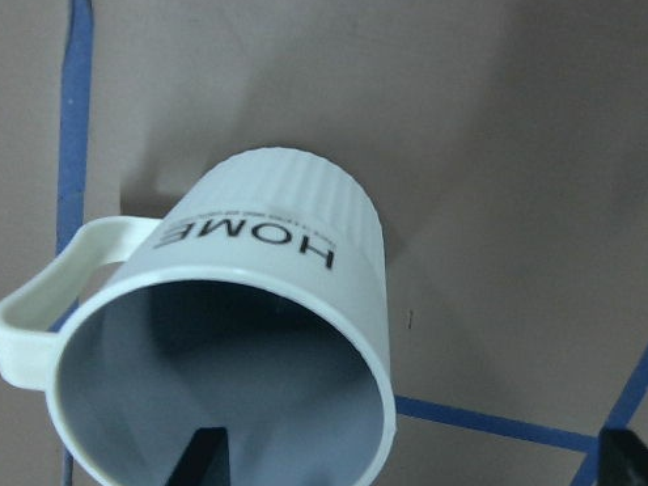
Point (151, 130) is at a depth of 8.8 in.
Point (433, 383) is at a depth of 10.4 in.
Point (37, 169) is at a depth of 9.2 in.
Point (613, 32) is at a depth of 7.6 in.
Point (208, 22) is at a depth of 8.0 in.
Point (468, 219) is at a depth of 9.0 in.
